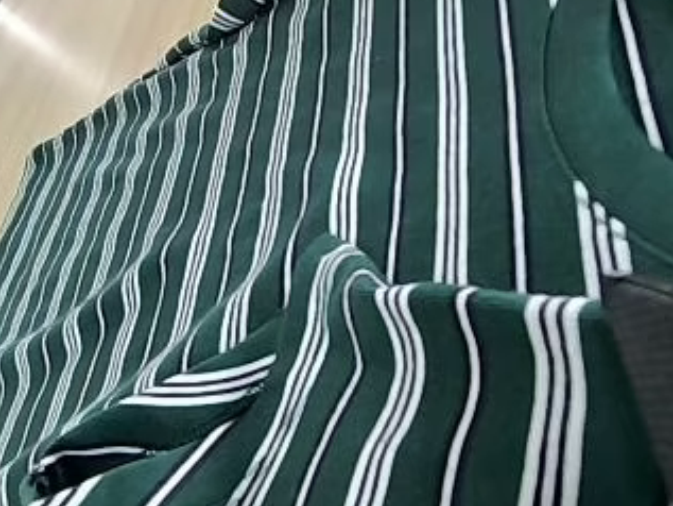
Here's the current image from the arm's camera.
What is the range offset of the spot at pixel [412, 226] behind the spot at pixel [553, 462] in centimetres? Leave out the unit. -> 5.7
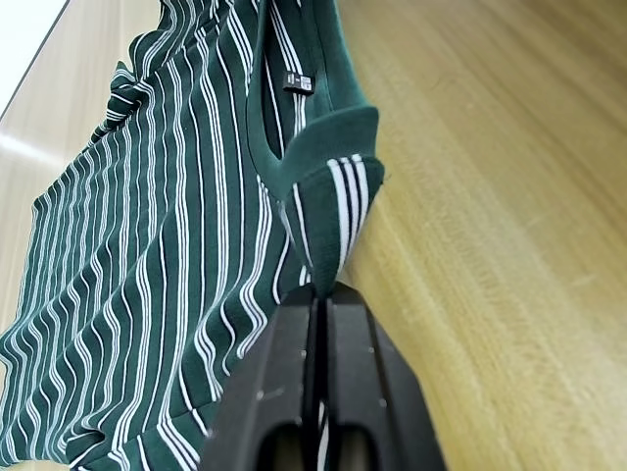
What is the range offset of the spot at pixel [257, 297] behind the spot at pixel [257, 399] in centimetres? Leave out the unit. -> 7.3
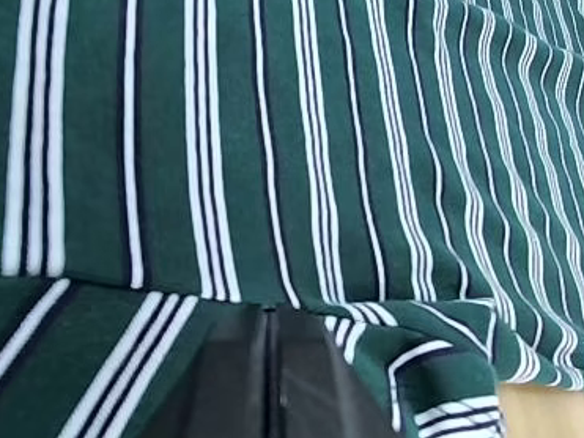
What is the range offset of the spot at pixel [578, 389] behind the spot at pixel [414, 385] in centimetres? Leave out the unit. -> 8.9
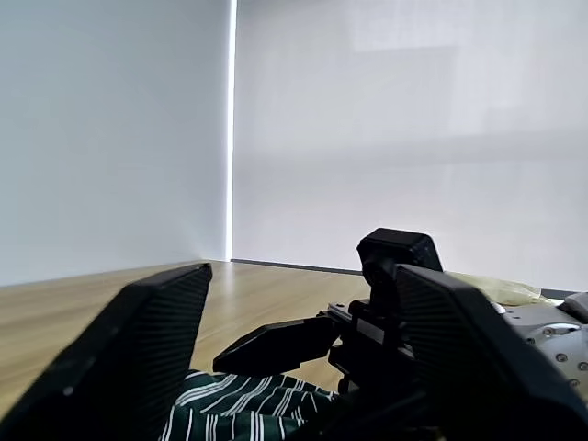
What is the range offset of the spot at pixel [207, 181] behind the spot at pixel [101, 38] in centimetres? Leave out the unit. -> 30.0
